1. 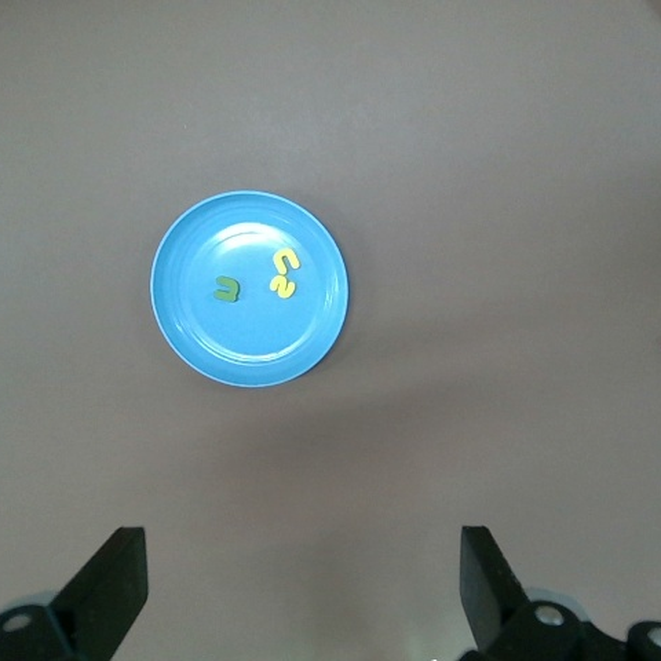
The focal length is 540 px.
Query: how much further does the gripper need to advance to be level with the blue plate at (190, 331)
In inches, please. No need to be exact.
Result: 15
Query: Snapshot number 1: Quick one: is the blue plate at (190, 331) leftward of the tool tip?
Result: yes
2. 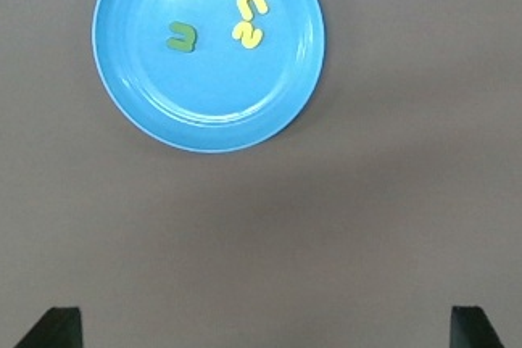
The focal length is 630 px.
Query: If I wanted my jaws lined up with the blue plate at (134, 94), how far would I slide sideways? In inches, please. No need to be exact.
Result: left 6
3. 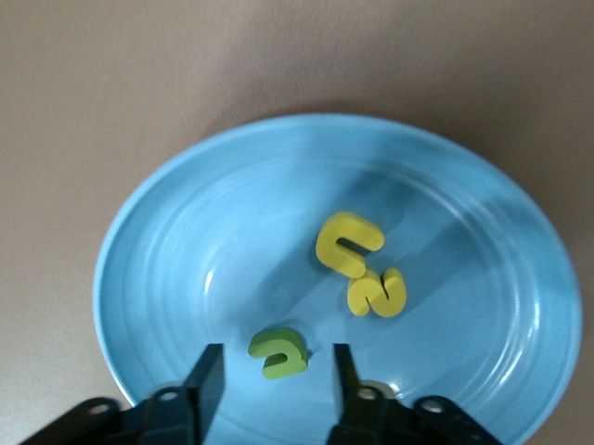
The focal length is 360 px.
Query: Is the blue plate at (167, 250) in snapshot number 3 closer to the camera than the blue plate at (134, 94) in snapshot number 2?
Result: yes
